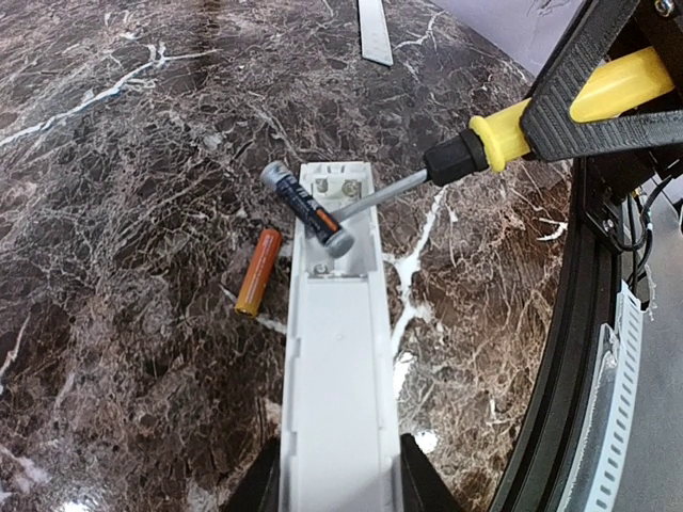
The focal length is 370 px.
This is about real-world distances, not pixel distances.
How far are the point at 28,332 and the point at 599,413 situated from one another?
34.8 centimetres

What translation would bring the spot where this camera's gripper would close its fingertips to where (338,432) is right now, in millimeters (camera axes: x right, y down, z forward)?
(-1, -12, -12)

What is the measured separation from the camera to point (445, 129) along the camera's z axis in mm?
273

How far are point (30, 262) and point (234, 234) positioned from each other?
107 mm

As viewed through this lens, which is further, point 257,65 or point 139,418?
point 257,65

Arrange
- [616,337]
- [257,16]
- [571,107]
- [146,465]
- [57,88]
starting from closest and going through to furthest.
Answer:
1. [571,107]
2. [146,465]
3. [57,88]
4. [616,337]
5. [257,16]

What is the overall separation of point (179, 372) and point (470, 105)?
0.318 m

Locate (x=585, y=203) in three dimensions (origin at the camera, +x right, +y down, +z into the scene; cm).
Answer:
(24.2, -5.2, 29.1)

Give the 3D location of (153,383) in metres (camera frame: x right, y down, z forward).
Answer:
(-0.076, 0.053, 0.136)

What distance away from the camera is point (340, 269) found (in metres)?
0.120

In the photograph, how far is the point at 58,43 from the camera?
194 millimetres

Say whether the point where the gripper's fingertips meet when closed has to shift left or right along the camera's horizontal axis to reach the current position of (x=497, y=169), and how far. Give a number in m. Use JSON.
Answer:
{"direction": "right", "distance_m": 0.047}

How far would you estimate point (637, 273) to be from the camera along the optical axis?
0.974ft

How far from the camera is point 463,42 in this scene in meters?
0.379

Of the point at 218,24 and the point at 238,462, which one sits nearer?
the point at 238,462

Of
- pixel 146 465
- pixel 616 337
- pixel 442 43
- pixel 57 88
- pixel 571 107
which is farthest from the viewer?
pixel 442 43

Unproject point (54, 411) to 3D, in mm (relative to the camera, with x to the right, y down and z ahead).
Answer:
(-118, 65, 114)

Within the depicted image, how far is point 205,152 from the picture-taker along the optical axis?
19.3 centimetres

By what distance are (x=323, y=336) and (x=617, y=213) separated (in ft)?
1.217

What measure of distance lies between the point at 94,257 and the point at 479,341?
0.684 ft

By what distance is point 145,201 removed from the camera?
0.554 ft

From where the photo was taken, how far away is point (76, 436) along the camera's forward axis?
0.373 ft

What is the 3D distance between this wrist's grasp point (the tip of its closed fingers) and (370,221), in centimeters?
7.8

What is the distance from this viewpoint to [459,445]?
0.541ft

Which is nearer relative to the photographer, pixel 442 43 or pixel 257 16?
pixel 257 16

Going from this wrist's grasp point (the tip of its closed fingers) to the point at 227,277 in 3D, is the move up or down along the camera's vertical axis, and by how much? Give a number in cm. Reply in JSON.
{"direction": "up", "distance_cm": 4.4}

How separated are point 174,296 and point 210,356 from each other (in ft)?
0.106
